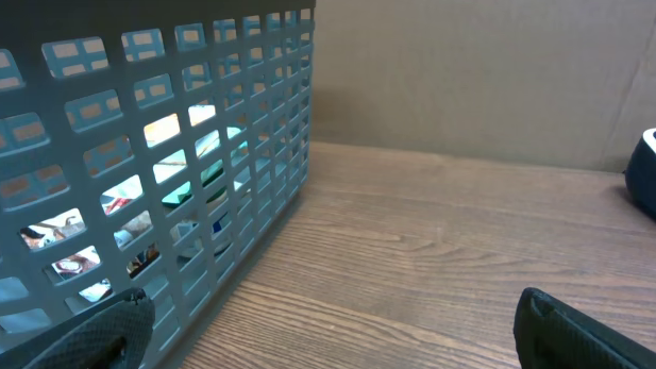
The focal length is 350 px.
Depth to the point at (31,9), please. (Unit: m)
approx. 0.127 metres
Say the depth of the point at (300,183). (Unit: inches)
approx. 18.0 inches
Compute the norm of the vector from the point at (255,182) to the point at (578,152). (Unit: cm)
approx. 50.6 centimetres
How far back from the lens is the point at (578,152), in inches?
approx. 21.0 inches
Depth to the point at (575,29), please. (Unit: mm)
approx. 467 millimetres
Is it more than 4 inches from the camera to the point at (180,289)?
yes
